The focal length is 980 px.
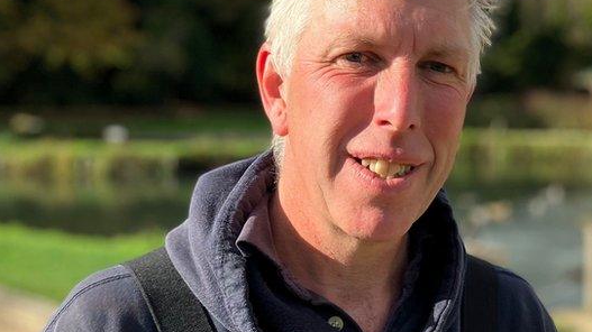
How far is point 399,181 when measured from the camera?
4.24 ft

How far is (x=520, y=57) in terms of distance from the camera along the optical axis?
39.7 meters

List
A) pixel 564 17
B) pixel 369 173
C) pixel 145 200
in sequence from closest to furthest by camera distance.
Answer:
pixel 369 173 → pixel 145 200 → pixel 564 17

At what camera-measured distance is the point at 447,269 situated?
1430mm

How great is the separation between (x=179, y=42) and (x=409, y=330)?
34.8 m

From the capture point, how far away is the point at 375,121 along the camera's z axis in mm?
1280

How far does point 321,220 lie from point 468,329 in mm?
273

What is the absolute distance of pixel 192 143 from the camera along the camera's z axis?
24.8 m

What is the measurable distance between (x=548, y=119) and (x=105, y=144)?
17101 mm

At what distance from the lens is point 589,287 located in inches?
366

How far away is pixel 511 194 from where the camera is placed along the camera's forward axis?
66.9 ft

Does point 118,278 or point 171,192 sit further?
point 171,192

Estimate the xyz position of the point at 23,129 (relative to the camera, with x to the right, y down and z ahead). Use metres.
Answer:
(-7.69, -1.03, 28.01)

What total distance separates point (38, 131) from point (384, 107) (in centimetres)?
2884

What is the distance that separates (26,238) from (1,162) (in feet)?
39.9

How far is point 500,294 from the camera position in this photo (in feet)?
4.84

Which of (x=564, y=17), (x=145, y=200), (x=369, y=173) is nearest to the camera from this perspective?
(x=369, y=173)

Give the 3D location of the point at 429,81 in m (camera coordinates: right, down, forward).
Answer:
(0.18, -0.11, 1.31)

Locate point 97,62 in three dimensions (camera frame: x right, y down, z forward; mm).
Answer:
(-7100, -3719, 35367)

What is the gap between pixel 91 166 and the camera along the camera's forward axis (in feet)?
72.8

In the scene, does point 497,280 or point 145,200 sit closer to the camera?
point 497,280

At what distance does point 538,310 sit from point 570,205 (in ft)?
56.4

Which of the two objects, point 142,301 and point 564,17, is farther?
point 564,17
